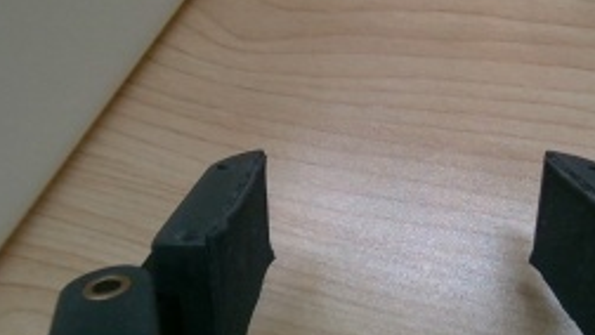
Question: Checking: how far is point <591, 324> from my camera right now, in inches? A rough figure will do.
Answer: 3 inches

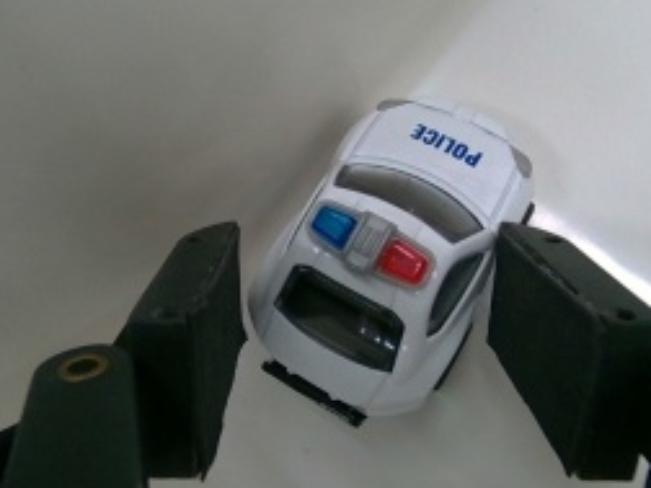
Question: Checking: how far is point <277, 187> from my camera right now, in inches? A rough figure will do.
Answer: 5 inches

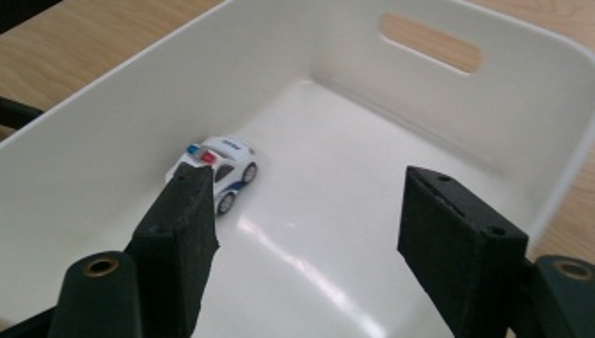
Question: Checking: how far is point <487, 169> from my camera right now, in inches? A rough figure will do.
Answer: 10 inches

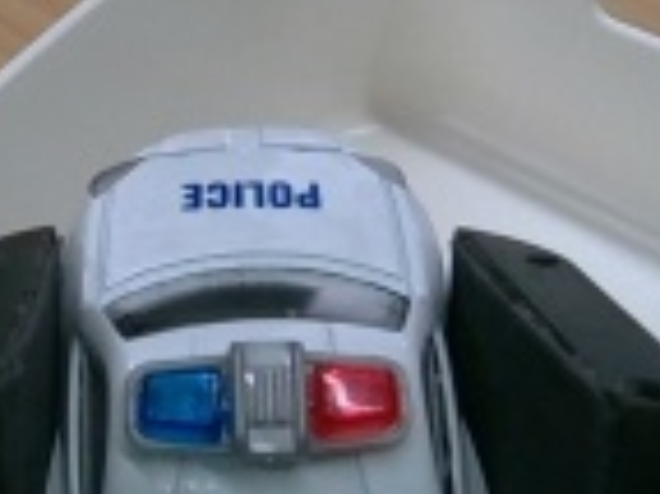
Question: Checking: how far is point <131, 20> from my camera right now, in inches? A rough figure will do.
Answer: 8 inches

